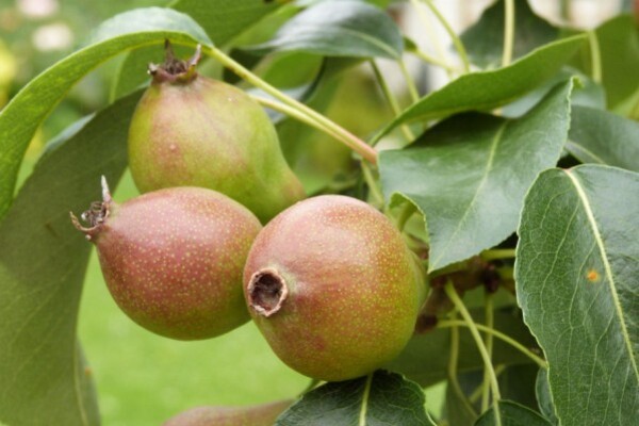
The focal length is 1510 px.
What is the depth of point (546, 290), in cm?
33.3
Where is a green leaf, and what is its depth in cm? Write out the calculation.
Pixel: (490, 84)
Edge pixels: (375, 137), (584, 39)
Apparent size = sqrt((584 - 375)**2 + (137 - 39)**2) = 231 px
True size ~ 5.9 cm
Distance = focal length * true size / apparent size = 1510 * 5.9 / 231 = 38.6 cm
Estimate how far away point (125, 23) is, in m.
0.376
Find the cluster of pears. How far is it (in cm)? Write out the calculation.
Pixel: (248, 238)
Edge pixels: (130, 148), (398, 349)
Apparent size = sqrt((398 - 130)**2 + (349 - 148)**2) = 335 px
True size ~ 7.5 cm
Distance = focal length * true size / apparent size = 1510 * 7.5 / 335 = 33.8 cm
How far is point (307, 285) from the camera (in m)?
0.323
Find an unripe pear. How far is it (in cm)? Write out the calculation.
Pixel: (174, 258)
Edge pixels: (93, 207), (248, 315)
Apparent size = sqrt((248 - 93)**2 + (315 - 207)**2) = 189 px
True size ~ 4.3 cm
Distance = focal length * true size / apparent size = 1510 * 4.3 / 189 = 34.4 cm
